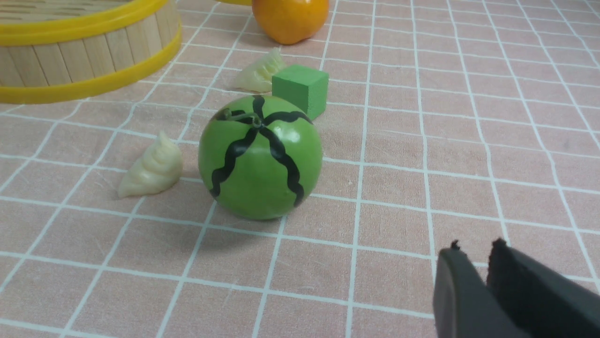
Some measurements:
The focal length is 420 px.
Sorting the image centre and the dumpling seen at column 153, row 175 by x ascending, which comes first, the centre or the object?
Answer:
The object
With the least rotation, the arm should get the dumpling off the edge of the image. Should the camera yaw left or right?
Answer:
Right
